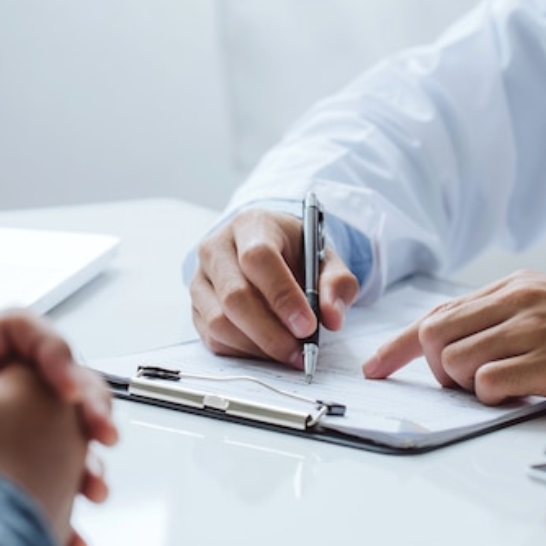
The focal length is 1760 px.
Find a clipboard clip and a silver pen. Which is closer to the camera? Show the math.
Clipboard clip: at (231, 404), depth ~ 113.4 cm
Silver pen: at (313, 273), depth ~ 128.5 cm
Depths: 113.4 < 128.5
Closer: clipboard clip
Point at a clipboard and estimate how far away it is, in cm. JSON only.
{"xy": [331, 391], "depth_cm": 116.5}
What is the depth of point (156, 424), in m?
1.132
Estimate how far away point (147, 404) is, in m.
1.162
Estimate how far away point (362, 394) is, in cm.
115.9
